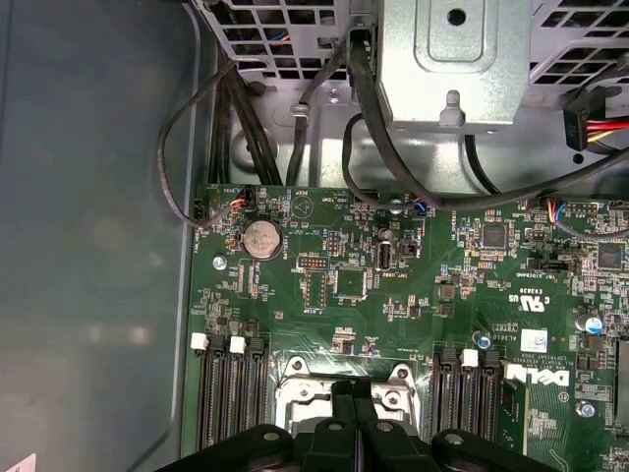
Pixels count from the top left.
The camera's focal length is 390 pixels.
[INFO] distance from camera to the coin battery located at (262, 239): 21 cm
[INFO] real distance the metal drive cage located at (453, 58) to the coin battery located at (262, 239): 12 cm
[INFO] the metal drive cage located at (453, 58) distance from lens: 13 cm
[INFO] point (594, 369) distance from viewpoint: 20 cm
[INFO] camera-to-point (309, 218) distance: 21 cm
